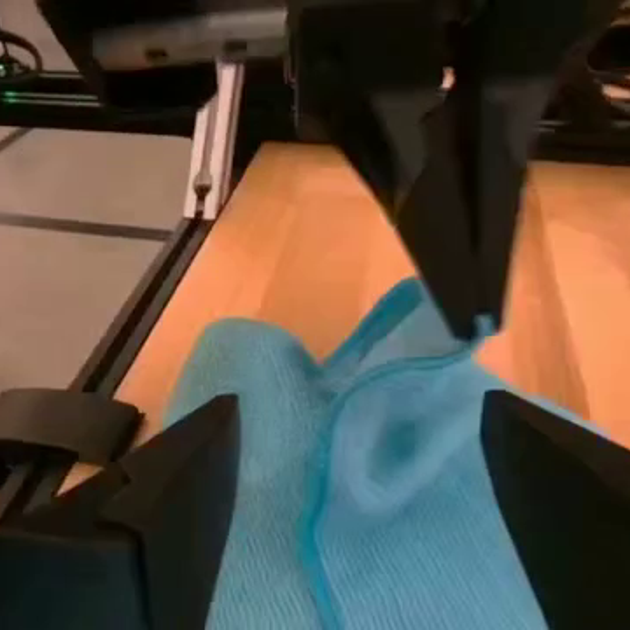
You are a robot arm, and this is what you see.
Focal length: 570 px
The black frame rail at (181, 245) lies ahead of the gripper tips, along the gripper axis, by 20.8 centimetres.
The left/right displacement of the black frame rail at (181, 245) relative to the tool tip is 7.9 centimetres left.
